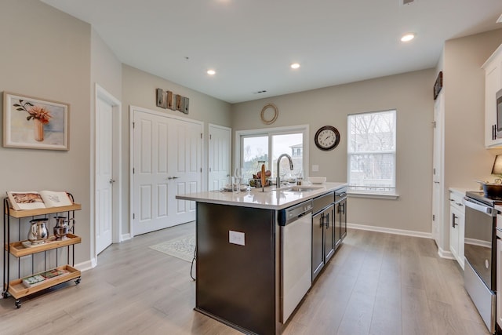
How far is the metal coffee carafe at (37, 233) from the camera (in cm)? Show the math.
Edges: (38, 218), (38, 244)
Actual size ≈ 23.6 cm
Apparent size = 244 - 218 = 26 px
Focal length ≈ 240 px
Distance = focal length × actual size / apparent size = 240 × 23.6 / 26 = 217.8 cm
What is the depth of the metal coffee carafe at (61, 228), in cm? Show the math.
Edges: (61, 216), (57, 240)
Actual size ≈ 24.1 cm
Apparent size = √((61 - 57)² + (240 - 216)²) = 24 px
Distance = focal length × actual size / apparent size = 240 × 24.1 / 24 = 241.0 cm
